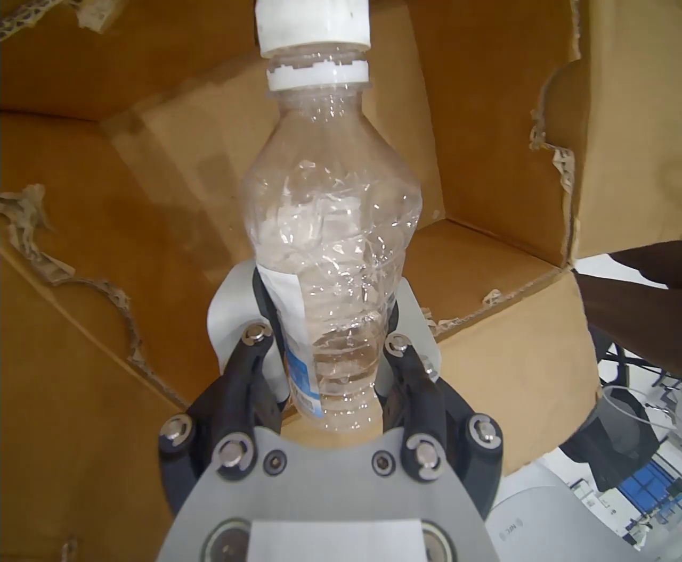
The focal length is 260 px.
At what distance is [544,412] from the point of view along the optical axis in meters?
0.188

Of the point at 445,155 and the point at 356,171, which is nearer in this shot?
the point at 356,171

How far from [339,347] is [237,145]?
22.3 cm

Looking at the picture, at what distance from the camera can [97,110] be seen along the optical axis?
0.173 metres

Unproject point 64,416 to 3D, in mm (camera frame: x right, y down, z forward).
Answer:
(-118, 59, 102)

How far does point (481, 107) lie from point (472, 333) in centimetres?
18.0

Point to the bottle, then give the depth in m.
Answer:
[330,212], 0.077 m

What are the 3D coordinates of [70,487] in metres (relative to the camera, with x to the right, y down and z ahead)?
(-0.109, 0.085, 0.092)

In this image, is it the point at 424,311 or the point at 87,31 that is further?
the point at 424,311

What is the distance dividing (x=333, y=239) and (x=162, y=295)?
0.562ft

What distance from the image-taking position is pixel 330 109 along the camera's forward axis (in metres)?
0.076

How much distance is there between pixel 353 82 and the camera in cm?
7.4

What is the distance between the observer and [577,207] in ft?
0.543

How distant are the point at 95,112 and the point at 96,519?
253 mm

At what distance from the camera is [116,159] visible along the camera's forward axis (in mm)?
203

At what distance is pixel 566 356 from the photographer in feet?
0.625

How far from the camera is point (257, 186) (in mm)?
82

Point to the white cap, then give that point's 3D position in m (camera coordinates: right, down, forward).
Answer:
(310, 27), at (-0.006, -0.068, 0.063)

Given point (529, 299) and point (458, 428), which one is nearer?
point (458, 428)
